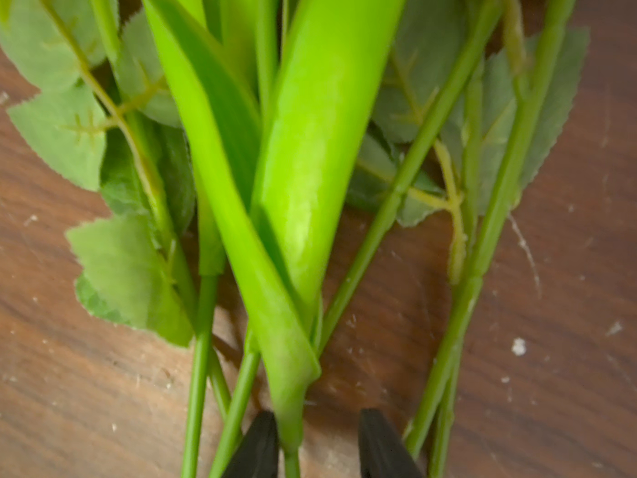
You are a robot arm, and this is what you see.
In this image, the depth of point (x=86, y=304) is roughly 101 millimeters.
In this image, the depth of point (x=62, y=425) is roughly 111 millimeters.
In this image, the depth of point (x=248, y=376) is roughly 90 millimeters.
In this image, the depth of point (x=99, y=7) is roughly 88 millimeters.
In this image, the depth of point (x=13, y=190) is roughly 111 millimeters.
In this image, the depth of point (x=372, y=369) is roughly 105 millimeters.
